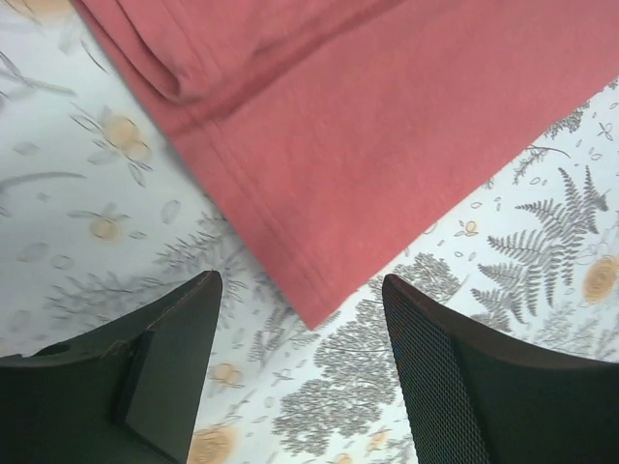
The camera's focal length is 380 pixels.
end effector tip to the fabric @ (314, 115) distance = 0.086 metres
